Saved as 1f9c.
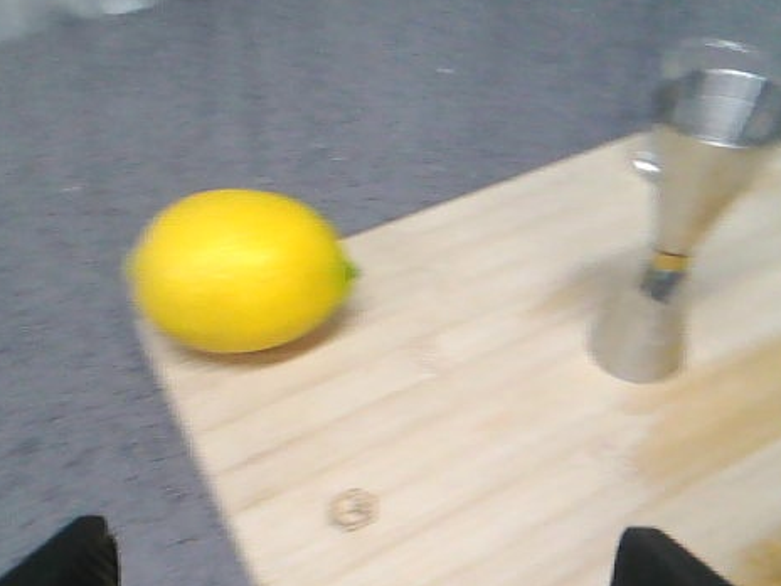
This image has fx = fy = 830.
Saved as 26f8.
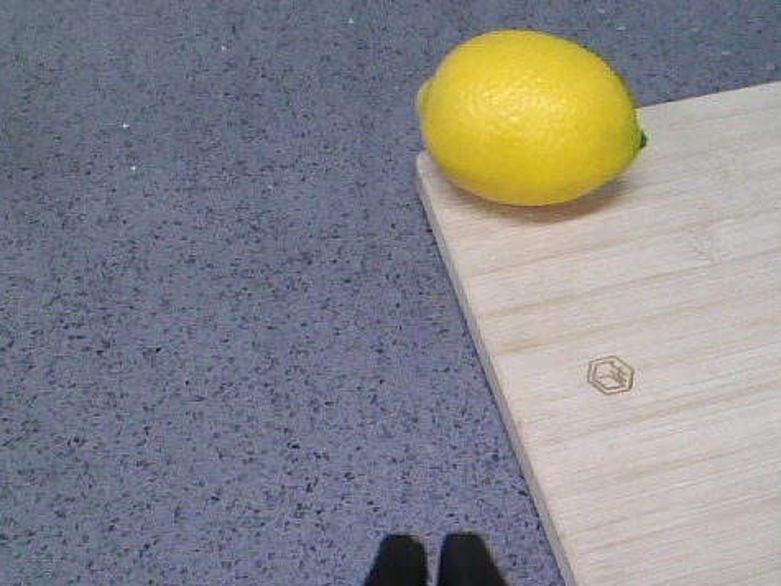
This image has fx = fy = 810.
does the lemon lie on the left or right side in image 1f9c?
left
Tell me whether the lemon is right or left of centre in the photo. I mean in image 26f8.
right
